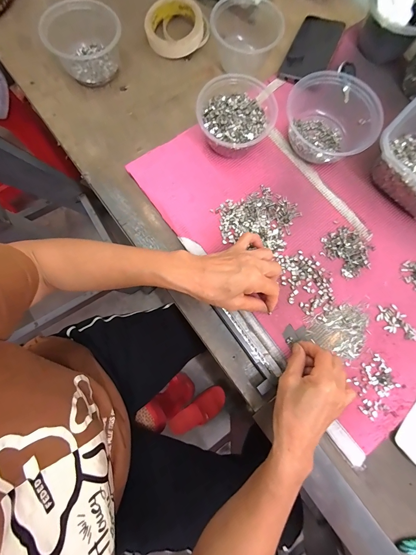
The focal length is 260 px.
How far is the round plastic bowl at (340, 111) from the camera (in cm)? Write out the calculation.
Opposite edges: (287, 117), (383, 117)
Real size ≈ 14.8 cm
Size in pixels = 383 - 287 = 96 px
Distance from the camera = focal length × real size / size in pixels = 260 × 14.8 / 96 = 40.1 cm
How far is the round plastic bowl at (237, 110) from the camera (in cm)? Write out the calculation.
Opposite edges: (233, 73), (233, 158)
Real size ≈ 12.8 cm
Size in pixels = 158 - 73 = 85 px
Distance from the camera = focal length × real size / size in pixels = 260 × 12.8 / 85 = 39.2 cm
